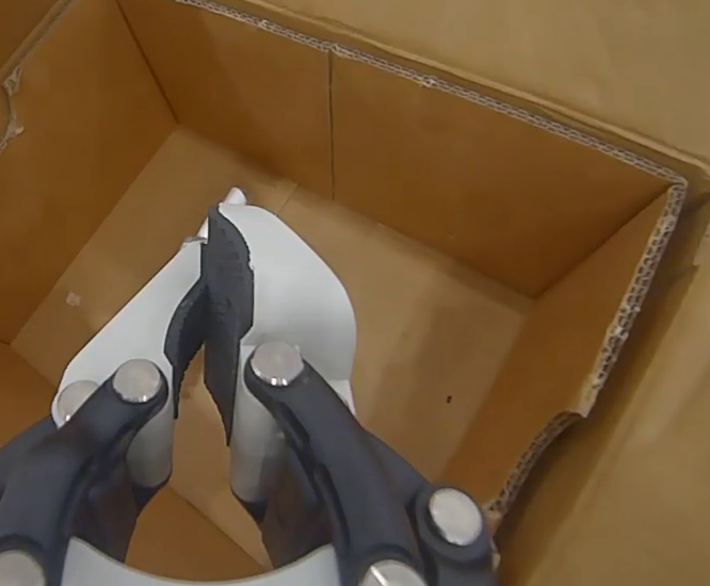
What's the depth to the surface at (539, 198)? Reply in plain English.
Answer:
25.2 cm or so.
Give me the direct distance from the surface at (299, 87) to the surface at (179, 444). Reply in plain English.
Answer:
23.1 cm
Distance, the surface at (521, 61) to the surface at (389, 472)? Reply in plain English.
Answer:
I get 17.4 cm.
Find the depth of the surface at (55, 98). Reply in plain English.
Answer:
The depth is 25.5 cm.
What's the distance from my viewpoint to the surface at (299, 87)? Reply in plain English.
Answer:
26.1 cm, roughly.
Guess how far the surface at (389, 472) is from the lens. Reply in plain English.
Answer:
Roughly 8.0 cm.
